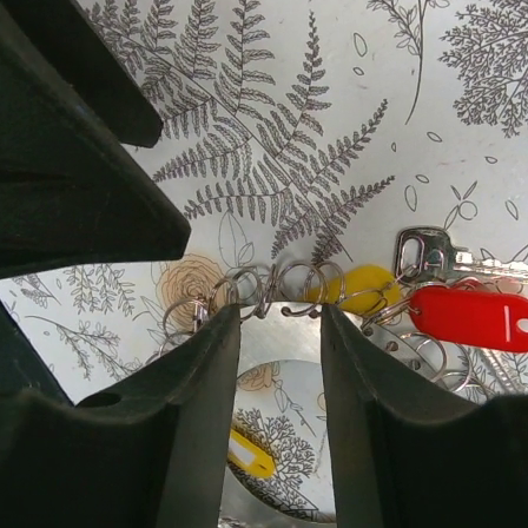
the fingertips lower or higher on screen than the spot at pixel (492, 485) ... higher
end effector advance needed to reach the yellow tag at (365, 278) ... 1.3 inches
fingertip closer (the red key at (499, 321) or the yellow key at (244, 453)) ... the red key
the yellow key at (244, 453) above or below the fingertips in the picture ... below
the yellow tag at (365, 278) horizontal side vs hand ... right
